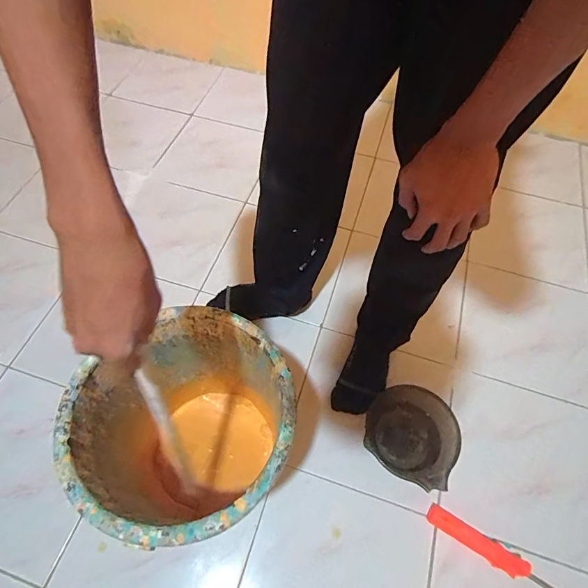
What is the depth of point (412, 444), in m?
0.713
